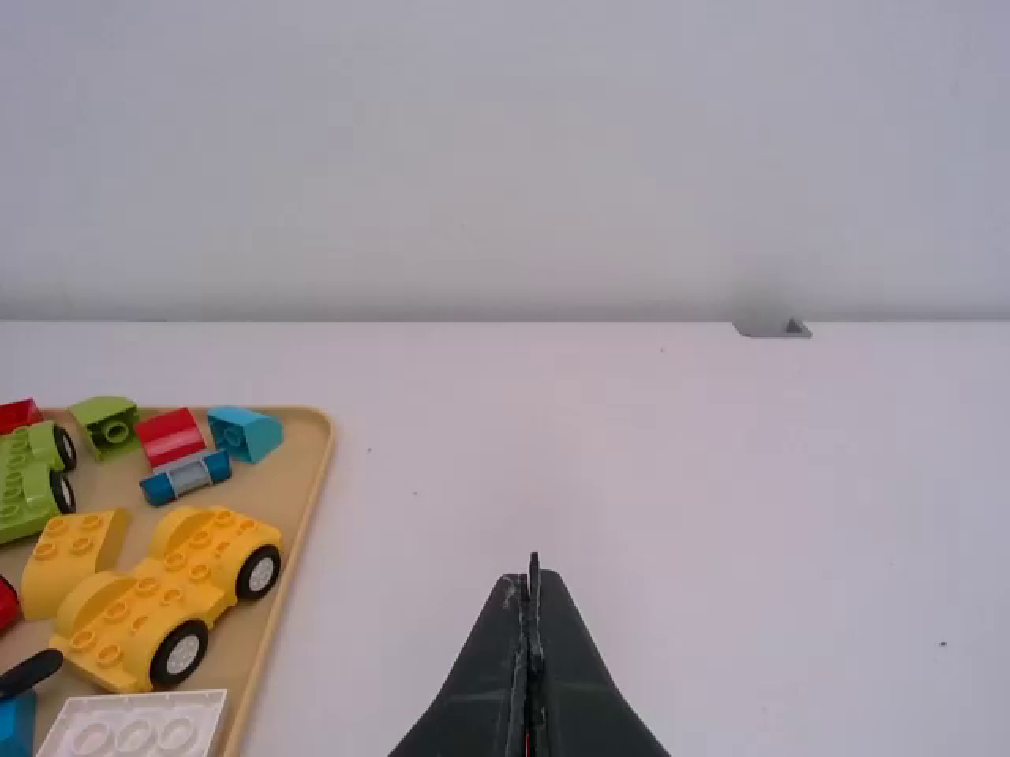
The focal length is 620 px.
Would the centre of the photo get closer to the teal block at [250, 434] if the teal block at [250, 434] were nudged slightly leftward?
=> no
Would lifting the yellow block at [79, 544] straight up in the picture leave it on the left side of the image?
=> yes
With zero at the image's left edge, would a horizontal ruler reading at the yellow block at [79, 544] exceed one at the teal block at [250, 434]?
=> no
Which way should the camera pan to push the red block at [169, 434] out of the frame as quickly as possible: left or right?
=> right
